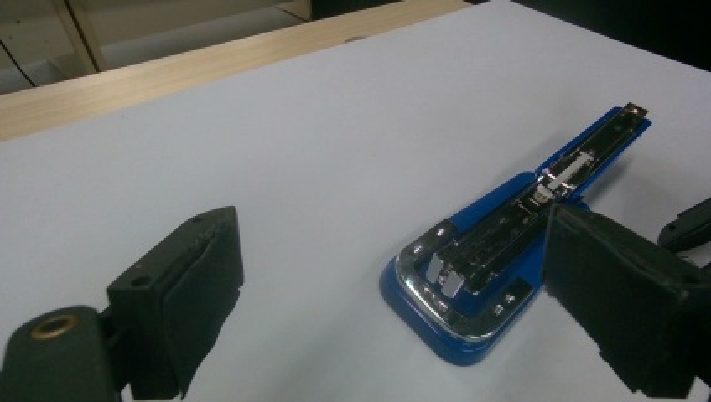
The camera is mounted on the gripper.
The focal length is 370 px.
the spot at (415, 355) vs the spot at (245, 255) closest: the spot at (415, 355)
depth gap the spot at (51, 113) vs the spot at (254, 268): 10.0 centimetres
camera range to the spot at (213, 86): 28.3 centimetres
measured depth of the spot at (567, 139): 28.2 centimetres
estimated 3D distance, the spot at (213, 86) to the spot at (254, 268): 17.3 centimetres
the spot at (245, 329) observed depth: 15.7 centimetres
